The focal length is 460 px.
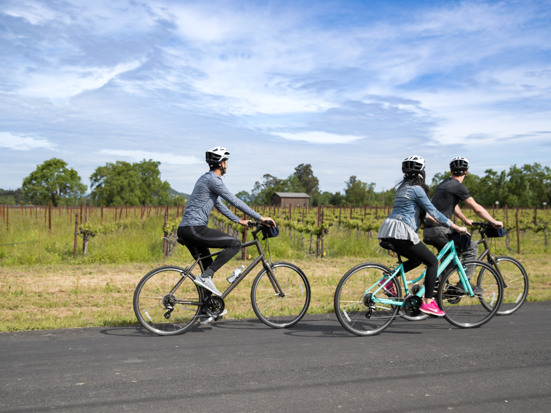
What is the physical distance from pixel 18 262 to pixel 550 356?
1108 cm

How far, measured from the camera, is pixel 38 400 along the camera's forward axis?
3065 mm

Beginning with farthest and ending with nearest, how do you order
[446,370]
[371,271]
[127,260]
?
[127,260] > [371,271] > [446,370]

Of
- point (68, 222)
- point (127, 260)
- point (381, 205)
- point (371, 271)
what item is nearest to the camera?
point (371, 271)

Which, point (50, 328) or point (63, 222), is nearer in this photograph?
point (50, 328)

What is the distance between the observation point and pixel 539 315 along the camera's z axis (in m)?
5.83

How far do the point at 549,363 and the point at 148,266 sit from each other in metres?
8.83

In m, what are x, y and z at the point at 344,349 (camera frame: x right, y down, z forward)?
(0.66, 1.35, 4.32)

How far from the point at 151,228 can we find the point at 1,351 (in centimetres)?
1184

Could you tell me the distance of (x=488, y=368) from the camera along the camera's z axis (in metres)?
3.75

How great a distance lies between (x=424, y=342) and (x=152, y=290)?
2.85 metres

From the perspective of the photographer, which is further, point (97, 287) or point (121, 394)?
point (97, 287)

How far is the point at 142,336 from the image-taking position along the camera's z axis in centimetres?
476

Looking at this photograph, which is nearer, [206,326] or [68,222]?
[206,326]

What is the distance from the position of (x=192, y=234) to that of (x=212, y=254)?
341mm

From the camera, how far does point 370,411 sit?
2.93 metres

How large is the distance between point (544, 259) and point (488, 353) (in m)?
11.4

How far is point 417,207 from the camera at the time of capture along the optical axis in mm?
4955

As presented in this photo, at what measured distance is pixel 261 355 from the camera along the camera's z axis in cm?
410

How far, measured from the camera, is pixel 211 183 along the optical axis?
499 centimetres

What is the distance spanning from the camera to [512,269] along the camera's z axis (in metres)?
6.17

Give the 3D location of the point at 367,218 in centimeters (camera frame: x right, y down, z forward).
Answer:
(601, 81, 3005)

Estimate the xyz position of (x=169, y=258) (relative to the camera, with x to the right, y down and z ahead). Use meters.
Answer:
(-2.84, 1.39, 12.26)
